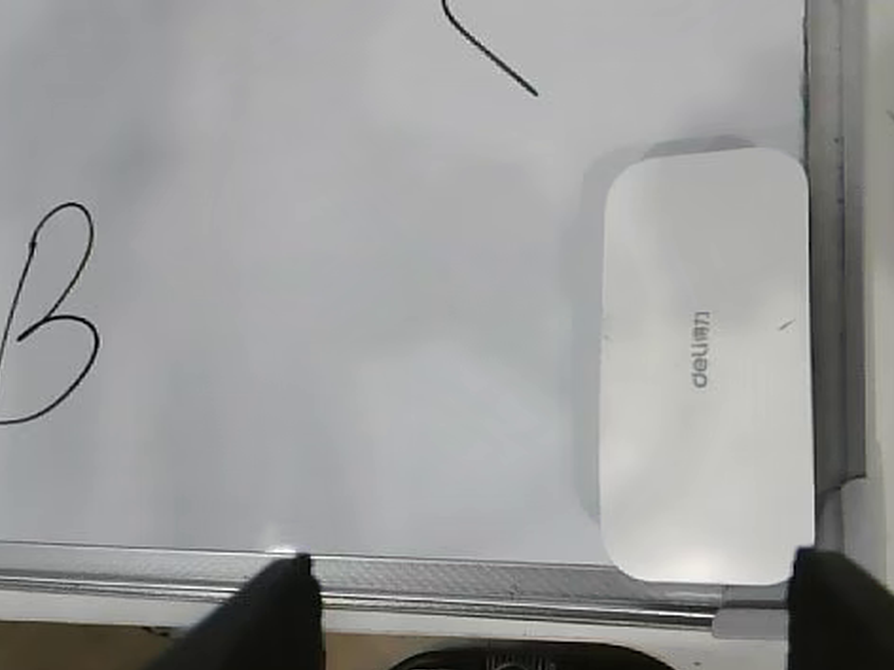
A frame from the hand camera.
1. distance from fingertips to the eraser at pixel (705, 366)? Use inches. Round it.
6 in.
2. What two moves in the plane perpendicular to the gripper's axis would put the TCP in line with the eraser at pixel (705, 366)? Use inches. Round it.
Right by 2 in / down by 1 in.
